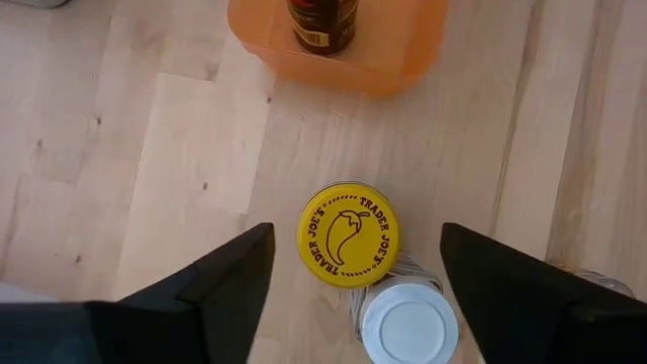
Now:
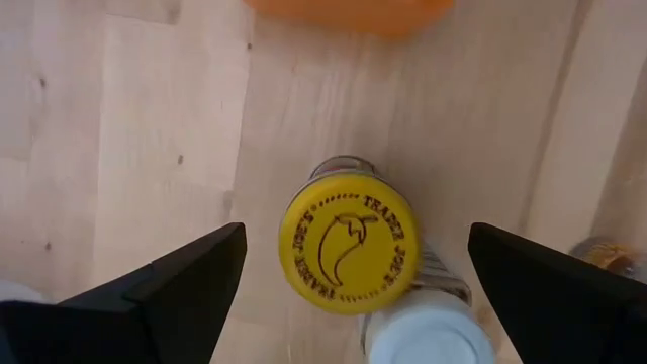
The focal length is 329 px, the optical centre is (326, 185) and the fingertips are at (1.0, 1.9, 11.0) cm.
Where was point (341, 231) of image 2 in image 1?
[343, 222]
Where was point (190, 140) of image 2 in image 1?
[214, 170]
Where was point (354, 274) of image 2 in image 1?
[352, 255]
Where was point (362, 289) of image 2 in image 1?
[358, 267]
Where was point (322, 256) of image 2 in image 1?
[329, 241]
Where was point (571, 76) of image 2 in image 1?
[519, 128]
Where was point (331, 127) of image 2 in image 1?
[332, 162]
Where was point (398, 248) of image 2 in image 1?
[384, 236]
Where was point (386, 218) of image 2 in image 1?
[376, 214]
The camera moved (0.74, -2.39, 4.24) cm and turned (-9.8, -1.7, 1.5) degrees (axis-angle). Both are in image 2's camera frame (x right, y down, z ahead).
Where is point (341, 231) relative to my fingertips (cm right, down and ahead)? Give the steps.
Match in image 1: (343, 222)
Lens distortion: small
Without the rotation = (343, 222) rotated by (9.8, 1.7, -1.5) degrees = (353, 165)
Parallax in y = 165 - 231 = -66 px
Pixels from centre = 165 - 185 = -20 px
Depth = (focal length · move down - pixels from centre · move ahead) / parallax = (329 · (-2.39) - (-20) · 4.24) / (-66) = (-786.31 - (-84.8)) / (-66) = -701.51 / (-66) = 10.6 cm
Right of the camera = (x - centre x) · depth / focal length = (341 - 326) · 10.6 / 329 = 0.5 cm
Down from the camera = (y - centre y) · depth / focal length = (231 - 185) · 10.6 / 329 = 1.5 cm
Offset = (right, down, depth) - fingertips = (0.5, 1.5, 10.6) - (1.0, 1.9, 11.0) = (-0.5, -0.4, -0.4) cm
Between the fingers? yes
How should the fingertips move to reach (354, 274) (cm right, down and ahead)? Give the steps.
Match in image 1: (352, 255)
Lens distortion: small
Without the rotation = (352, 255) rotated by (9.8, 1.7, -1.5) degrees = (362, 197)
Parallax in y = 197 - 274 = -77 px
Pixels from centre = 197 - 185 = 12 px
Depth = (focal length · move down - pixels from centre · move ahead) / parallax = (329 · (-2.39) - 12 · 4.24) / (-77) = (-786.31 - 50.88) / (-77) = -837.19 / (-77) = 10.9 cm
Right of the camera = (x - centre x) · depth / focal length = (354 - 326) · 10.9 / 329 = 0.9 cm
Down from the camera = (y - centre y) · depth / focal length = (274 - 185) · 10.9 / 329 = 2.9 cm
Offset = (right, down, depth) - fingertips = (0.9, 2.9, 10.9) - (1.0, 1.9, 11.0) = (-0.1, 1.0, -0.1) cm
Between the fingers? yes
